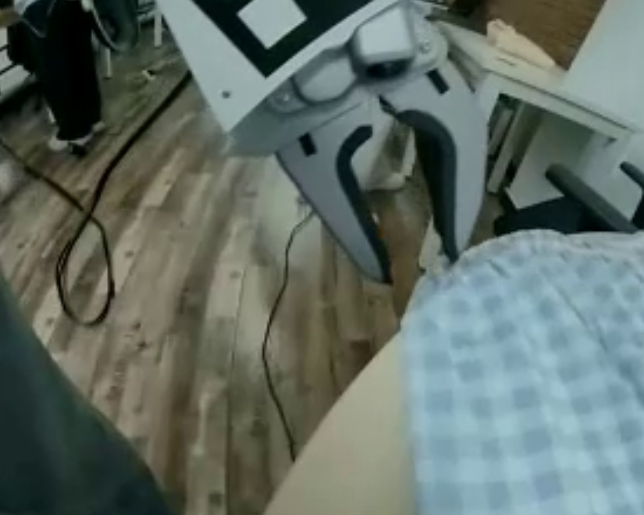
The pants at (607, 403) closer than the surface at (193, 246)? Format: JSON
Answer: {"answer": true}
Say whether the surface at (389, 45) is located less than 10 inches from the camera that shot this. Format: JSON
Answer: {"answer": true}
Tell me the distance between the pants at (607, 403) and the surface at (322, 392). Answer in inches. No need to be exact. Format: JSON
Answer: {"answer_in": 34}
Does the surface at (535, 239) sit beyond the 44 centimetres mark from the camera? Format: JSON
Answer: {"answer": false}
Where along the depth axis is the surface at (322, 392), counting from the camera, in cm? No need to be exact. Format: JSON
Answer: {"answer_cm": 93}
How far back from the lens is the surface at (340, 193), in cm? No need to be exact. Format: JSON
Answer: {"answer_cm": 20}
